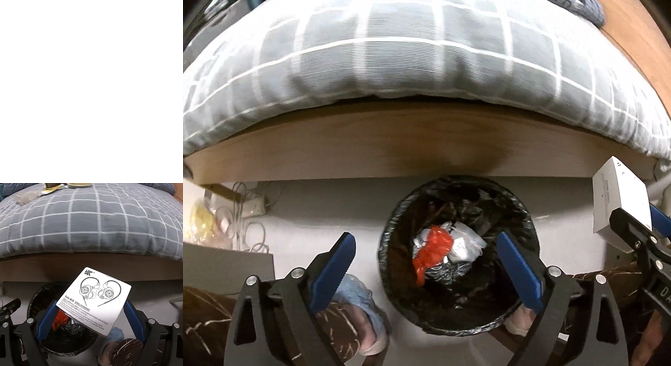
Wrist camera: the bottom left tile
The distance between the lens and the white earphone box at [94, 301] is 11 centimeters.
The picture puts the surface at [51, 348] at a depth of 26 centimeters.
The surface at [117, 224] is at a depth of 14 centimeters.
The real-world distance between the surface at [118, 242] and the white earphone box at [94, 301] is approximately 11 centimeters.
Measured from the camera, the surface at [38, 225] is 14 centimeters away.
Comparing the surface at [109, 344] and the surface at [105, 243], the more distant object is the surface at [109, 344].
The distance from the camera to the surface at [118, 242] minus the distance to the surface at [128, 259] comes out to -8 centimeters.
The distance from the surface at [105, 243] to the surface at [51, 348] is 38 centimeters.
